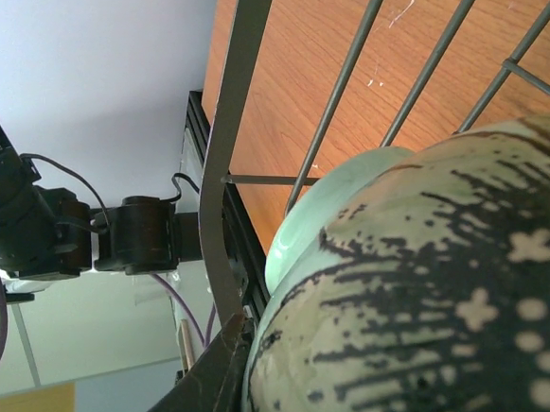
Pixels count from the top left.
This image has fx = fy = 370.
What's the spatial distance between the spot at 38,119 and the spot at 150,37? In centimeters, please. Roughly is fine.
24 centimeters.
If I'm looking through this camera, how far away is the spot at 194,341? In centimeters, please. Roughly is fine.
57 centimeters.
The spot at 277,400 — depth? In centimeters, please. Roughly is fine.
6 centimeters.
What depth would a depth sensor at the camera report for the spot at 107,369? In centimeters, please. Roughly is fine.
139 centimeters.
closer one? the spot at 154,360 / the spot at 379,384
The spot at 379,384.
